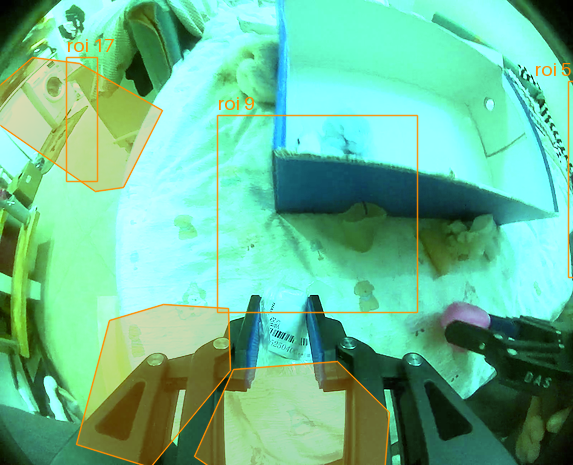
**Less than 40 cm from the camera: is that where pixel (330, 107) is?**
yep

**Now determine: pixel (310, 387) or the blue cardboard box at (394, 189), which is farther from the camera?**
pixel (310, 387)

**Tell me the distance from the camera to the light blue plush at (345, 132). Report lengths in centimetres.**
17.2

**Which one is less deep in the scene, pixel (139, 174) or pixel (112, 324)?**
pixel (139, 174)

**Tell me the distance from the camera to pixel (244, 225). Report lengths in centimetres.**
19.1

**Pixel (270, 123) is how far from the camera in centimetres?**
23.2

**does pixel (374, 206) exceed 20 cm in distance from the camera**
nope

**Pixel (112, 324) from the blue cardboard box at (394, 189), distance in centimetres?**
73.4

